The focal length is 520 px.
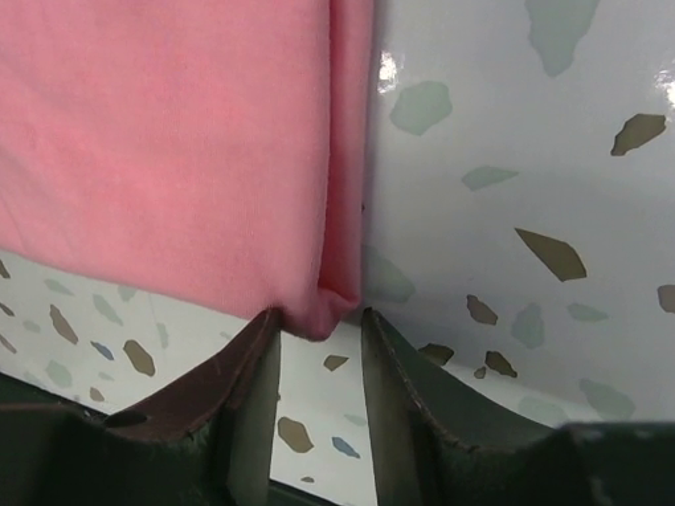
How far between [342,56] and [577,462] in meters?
0.094

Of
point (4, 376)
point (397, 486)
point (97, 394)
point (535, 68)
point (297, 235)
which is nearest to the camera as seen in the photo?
point (397, 486)

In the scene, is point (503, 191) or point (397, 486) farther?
point (503, 191)

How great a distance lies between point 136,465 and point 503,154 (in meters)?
0.095

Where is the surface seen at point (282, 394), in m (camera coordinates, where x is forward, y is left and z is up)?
(0.185, 0.020, -0.050)

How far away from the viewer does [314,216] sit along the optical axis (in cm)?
12.2

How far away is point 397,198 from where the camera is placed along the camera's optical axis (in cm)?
12.7

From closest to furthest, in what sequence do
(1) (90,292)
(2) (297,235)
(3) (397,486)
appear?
(3) (397,486) < (2) (297,235) < (1) (90,292)

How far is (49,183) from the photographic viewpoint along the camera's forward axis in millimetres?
151

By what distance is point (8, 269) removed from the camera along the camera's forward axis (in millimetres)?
214

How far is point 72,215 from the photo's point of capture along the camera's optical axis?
15.5 centimetres

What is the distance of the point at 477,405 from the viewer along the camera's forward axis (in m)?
0.080

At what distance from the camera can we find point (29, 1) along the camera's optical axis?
0.402 feet

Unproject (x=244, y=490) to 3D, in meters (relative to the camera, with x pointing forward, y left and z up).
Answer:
(0.078, 0.014, -0.036)

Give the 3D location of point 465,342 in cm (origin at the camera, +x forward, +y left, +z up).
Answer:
(14.2, -3.5, -2.4)

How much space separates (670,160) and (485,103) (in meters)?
0.037

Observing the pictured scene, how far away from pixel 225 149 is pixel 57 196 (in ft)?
0.211

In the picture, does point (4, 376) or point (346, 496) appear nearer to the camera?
point (346, 496)

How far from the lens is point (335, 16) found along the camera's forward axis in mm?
104

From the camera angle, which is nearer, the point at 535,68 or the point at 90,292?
the point at 535,68

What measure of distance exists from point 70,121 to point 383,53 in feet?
0.282

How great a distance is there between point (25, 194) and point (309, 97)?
0.344 ft

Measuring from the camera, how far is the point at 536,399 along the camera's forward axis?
5.62 inches
